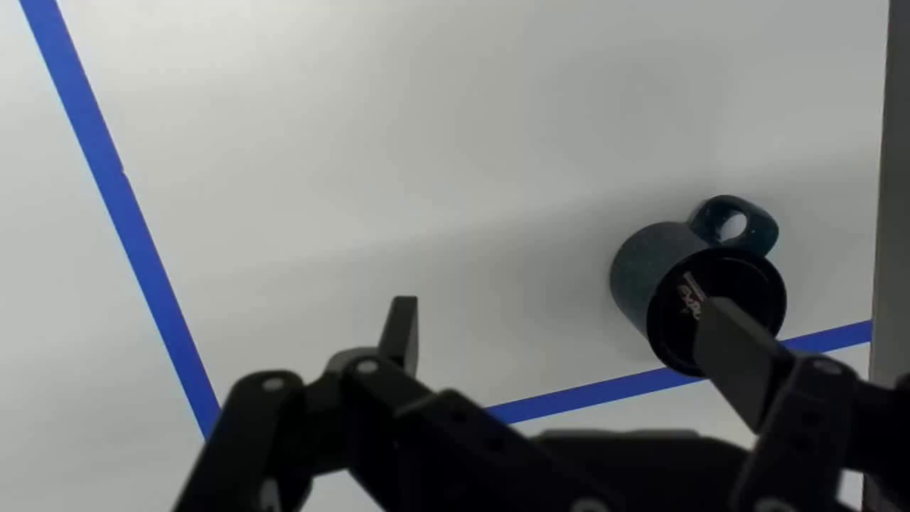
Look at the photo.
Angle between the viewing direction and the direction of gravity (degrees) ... 19
